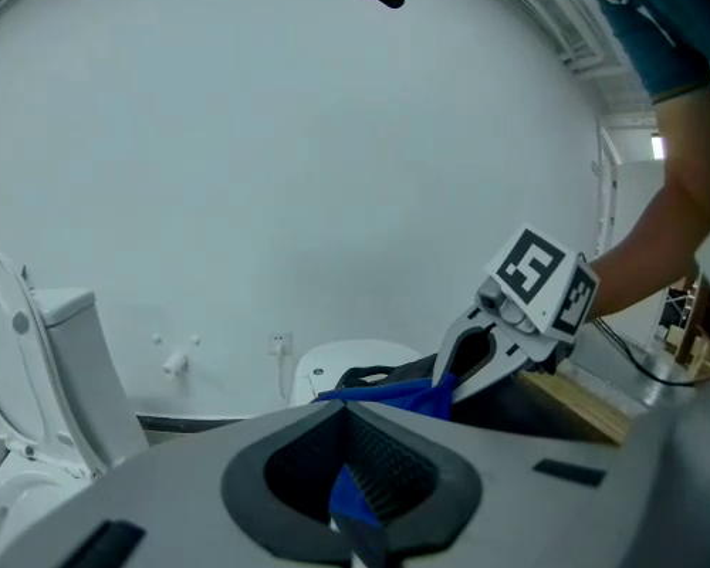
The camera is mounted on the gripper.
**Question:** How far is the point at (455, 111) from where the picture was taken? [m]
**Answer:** Roughly 0.696 metres.

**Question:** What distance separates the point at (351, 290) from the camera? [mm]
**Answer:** Roughly 735 millimetres.

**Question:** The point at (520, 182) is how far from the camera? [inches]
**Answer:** Roughly 35.2 inches.

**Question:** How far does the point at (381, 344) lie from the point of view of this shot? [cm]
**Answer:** Roughly 63.3 centimetres.

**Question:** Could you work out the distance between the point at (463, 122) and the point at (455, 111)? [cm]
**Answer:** Roughly 5.7 centimetres.

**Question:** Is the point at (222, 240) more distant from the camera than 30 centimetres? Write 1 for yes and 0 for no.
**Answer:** 1

